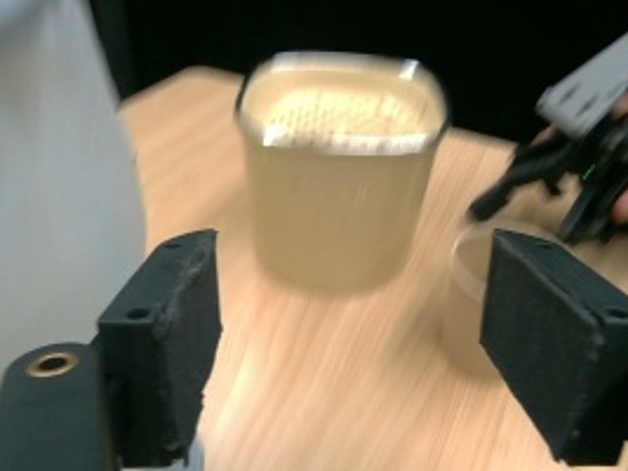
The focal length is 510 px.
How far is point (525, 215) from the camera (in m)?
0.486
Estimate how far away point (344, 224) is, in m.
0.346
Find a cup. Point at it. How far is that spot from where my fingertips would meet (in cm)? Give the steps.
Where the fingertips would meet: pixel (363, 292), depth ~ 11.2 cm
Cup: pixel (339, 111), depth ~ 39.4 cm
Ahead = object depth - fingertip depth = 39.4 - 11.2 = 28.2 cm
Right of the fingertips ~ 0.7 cm
Down from the fingertips ~ -13.4 cm
Total distance = sqrt(ahead**2 + right**2 + down**2) = sqrt(28.2**2 + 0.7**2 + (-13.4)**2) = 31.2 cm
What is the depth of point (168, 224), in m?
0.454
